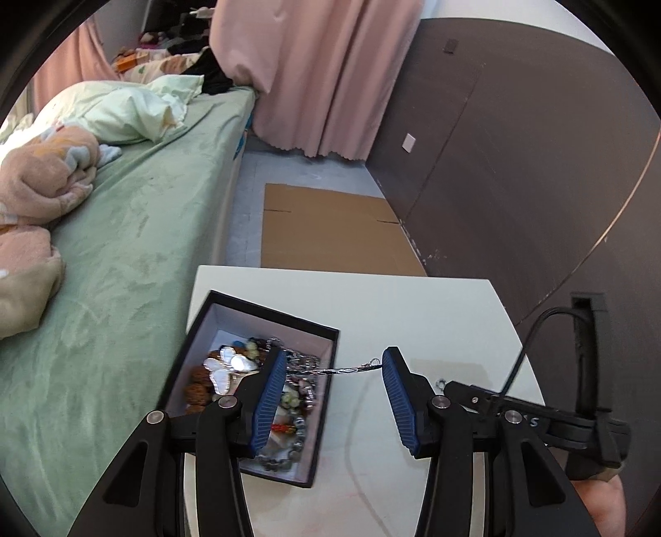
The distance between the camera and the point at [289, 162] comes out to 140 centimeters.
The point at [144, 414] and the point at [251, 327] sit about 13 centimeters from each other.
When the point at [150, 388] and the point at [276, 94] are compared by distance to the camera, the closer is the point at [150, 388].
The point at [251, 327] has a depth from the camera of 20 centimeters.
The point at [377, 179] has a depth from the camera of 146 centimeters.
The point at [437, 351] is at a depth of 27 centimeters.
